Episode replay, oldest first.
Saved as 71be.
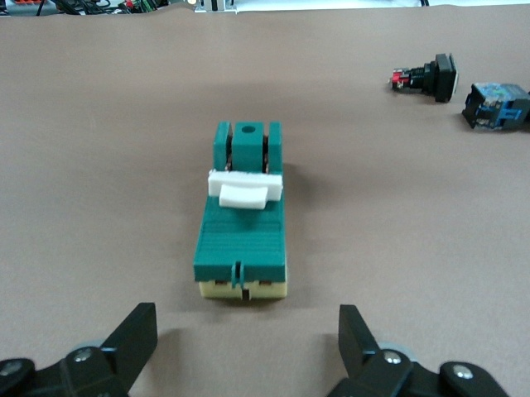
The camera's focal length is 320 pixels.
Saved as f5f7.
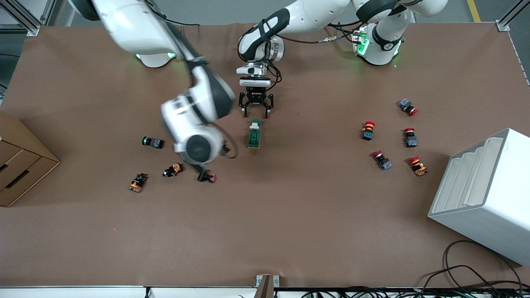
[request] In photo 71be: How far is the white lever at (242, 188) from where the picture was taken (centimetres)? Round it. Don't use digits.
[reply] Seventeen centimetres.
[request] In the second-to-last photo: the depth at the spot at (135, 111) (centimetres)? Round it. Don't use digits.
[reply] Thirty-two centimetres.
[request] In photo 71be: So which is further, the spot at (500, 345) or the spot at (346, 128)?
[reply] The spot at (346, 128).
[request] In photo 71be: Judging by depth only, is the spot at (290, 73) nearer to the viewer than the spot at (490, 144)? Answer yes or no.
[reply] No.
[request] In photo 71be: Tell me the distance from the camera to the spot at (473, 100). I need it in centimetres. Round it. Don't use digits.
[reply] Twenty-nine centimetres.
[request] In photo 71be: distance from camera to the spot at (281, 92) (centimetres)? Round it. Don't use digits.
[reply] Thirty-five centimetres.
